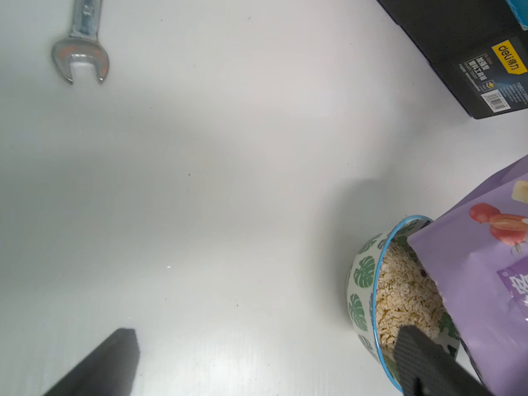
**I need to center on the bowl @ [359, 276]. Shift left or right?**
Right

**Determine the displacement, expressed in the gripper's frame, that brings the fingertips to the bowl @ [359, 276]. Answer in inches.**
Right 2.7 in; down 2.6 in; forward 3.7 in

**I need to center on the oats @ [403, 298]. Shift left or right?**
Right

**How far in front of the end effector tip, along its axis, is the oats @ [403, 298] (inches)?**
4.0 in

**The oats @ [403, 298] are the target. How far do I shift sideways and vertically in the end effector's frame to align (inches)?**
Right 4.5 in; down 3.9 in

